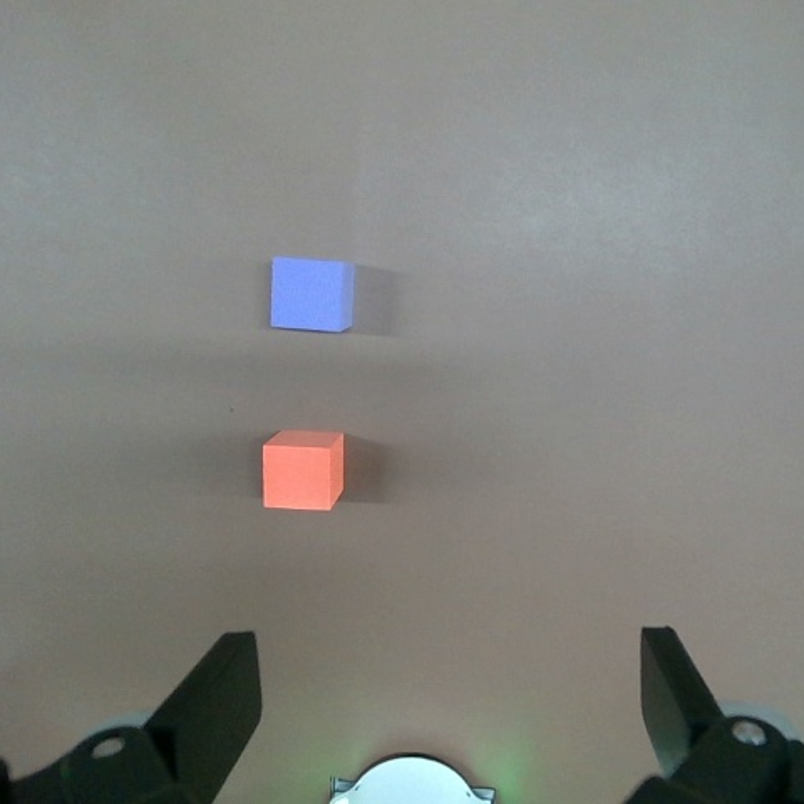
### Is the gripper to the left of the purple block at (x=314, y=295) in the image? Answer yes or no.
no

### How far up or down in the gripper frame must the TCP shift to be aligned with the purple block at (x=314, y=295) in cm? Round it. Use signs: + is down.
-11

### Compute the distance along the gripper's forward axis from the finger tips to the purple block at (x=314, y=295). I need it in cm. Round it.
41

